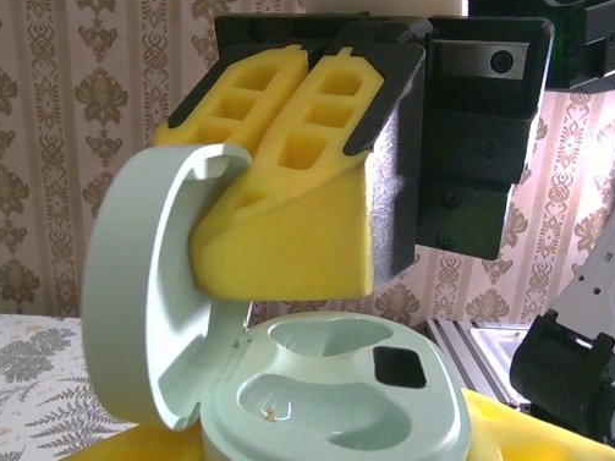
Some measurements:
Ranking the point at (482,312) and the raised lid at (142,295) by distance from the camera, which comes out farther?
point at (482,312)
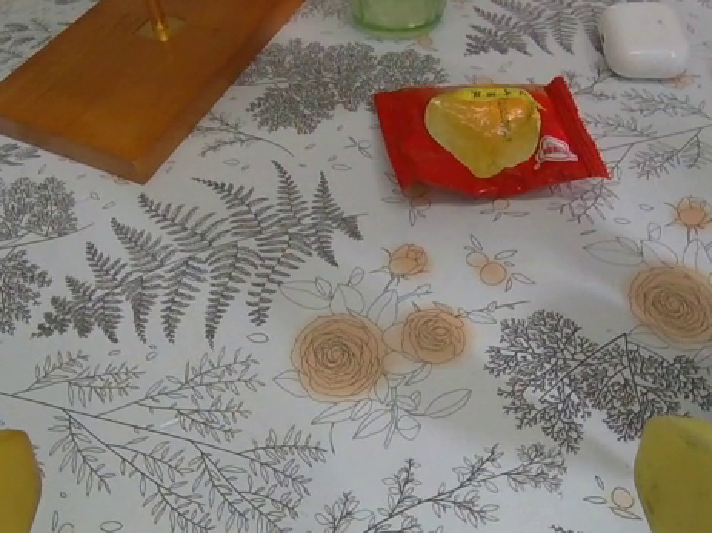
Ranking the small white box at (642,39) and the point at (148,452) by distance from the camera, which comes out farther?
small white box at (642,39)
